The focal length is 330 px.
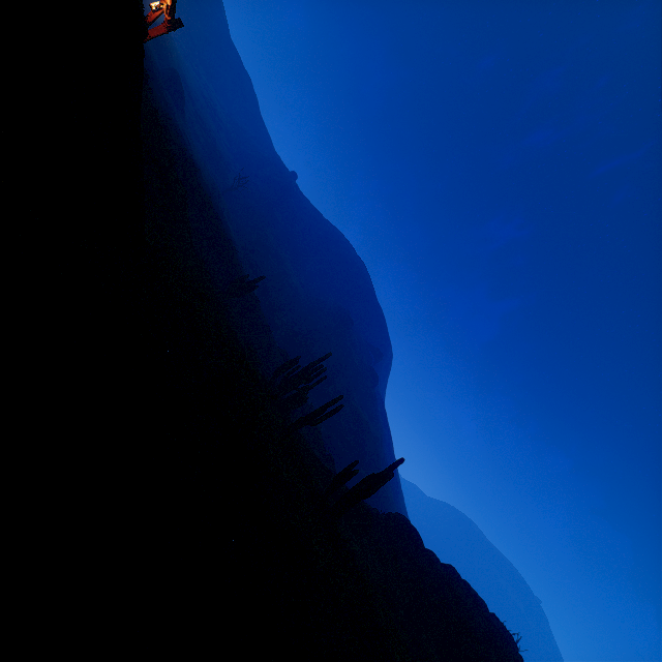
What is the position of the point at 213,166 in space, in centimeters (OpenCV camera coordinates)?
(-2396, -3368, 6756)

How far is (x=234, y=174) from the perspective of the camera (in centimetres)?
7625

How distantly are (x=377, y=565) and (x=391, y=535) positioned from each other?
4257 mm

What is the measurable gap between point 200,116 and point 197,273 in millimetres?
65039

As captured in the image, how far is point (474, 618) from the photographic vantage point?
1841 cm

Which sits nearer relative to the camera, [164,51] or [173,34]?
[164,51]

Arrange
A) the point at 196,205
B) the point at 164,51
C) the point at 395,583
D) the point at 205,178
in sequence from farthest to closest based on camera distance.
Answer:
the point at 164,51, the point at 205,178, the point at 196,205, the point at 395,583

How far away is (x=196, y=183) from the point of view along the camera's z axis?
3150 cm

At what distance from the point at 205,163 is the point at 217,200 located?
14117 millimetres

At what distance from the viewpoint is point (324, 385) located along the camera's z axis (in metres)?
57.8

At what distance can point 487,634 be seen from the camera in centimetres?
1845

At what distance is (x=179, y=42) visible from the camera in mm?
77750

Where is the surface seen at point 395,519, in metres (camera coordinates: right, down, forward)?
(4.79, 13.98, 24.52)

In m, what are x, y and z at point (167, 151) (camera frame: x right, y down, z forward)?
(-8.68, -9.51, 17.53)

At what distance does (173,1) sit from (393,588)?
28001mm

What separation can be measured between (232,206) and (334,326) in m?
32.0

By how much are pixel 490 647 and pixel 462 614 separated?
334 cm

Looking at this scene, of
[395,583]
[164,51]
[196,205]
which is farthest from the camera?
[164,51]

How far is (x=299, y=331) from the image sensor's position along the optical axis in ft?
202

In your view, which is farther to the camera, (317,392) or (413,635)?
(317,392)

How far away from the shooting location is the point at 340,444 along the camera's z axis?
170 ft

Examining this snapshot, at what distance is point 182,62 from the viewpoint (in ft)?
229

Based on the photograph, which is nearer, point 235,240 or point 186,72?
point 235,240
